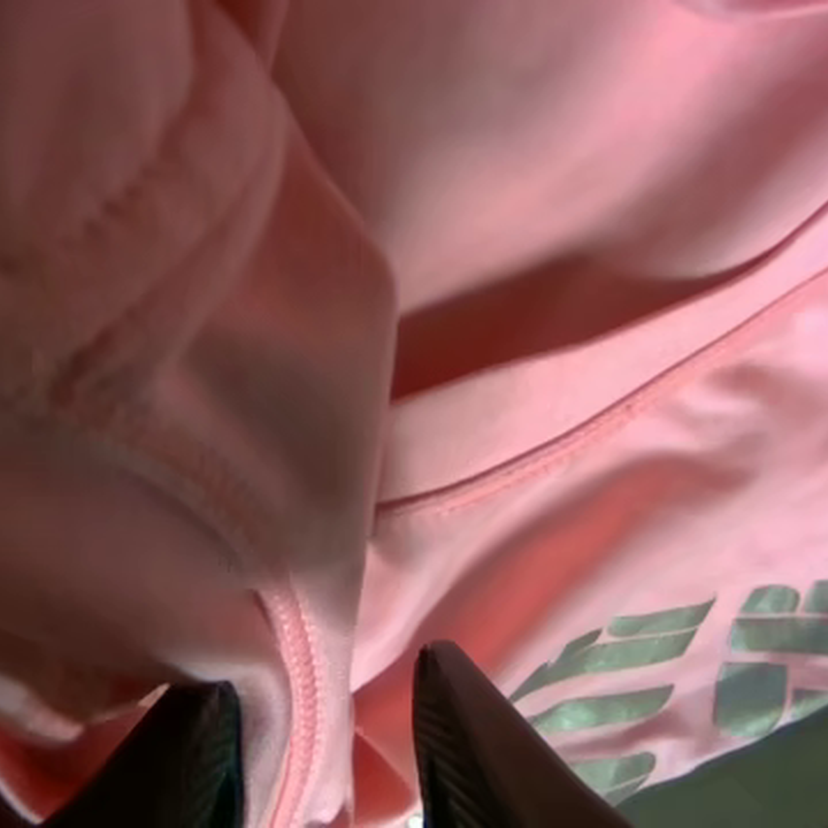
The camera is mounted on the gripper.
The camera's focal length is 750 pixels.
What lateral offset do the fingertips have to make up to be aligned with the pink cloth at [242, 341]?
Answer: 0.009 m left to line up with the pink cloth at [242, 341].
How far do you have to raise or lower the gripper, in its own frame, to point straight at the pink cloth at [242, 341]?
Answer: The up/down move of the end effector in its own frame that lines it up with the pink cloth at [242, 341] is 0.043 m up.
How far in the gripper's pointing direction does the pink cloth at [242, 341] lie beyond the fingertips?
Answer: Still 0.007 m.
